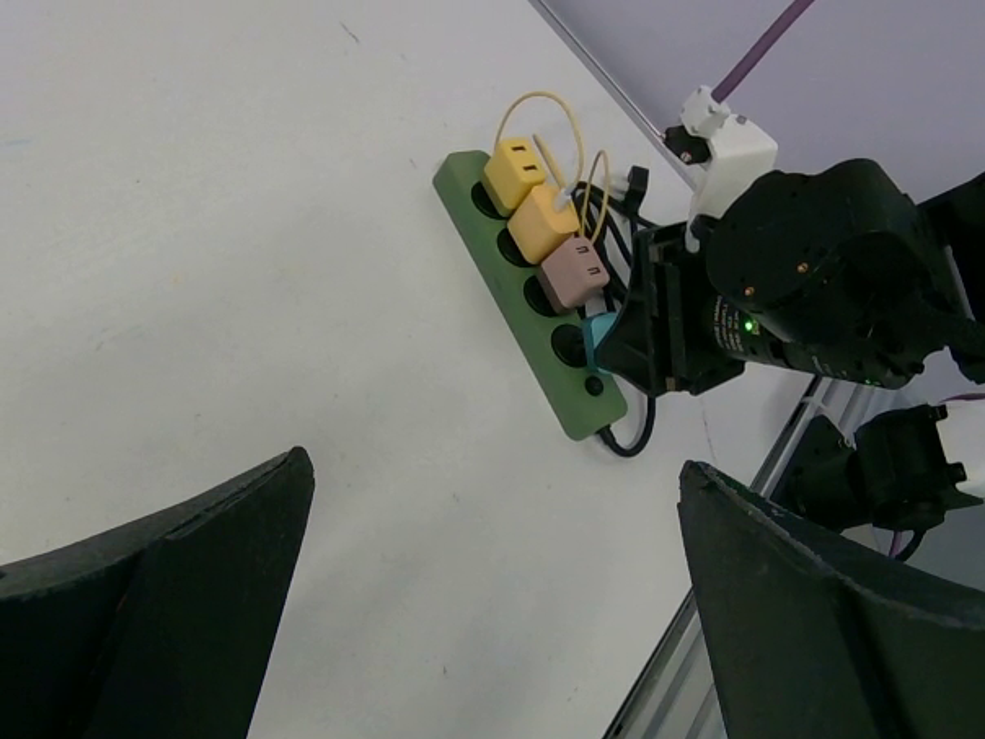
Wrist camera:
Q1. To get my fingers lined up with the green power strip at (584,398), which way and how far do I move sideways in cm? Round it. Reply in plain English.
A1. Approximately 5 cm right.

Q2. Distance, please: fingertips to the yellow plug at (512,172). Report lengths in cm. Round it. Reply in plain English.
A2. 38 cm from the fingertips.

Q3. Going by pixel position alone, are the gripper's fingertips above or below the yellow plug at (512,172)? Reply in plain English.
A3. The gripper's fingertips appear below the yellow plug at (512,172) in the image.

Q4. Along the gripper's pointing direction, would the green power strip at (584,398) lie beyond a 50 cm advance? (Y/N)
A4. N

